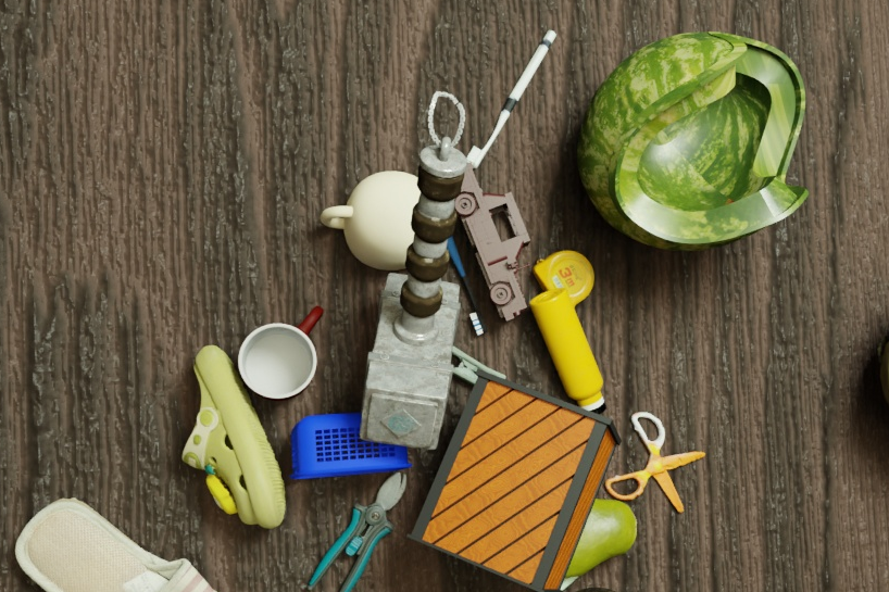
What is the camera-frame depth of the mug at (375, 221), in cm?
102.3
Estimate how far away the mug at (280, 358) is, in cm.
99.7
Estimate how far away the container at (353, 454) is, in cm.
100.2
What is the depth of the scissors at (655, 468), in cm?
113.3
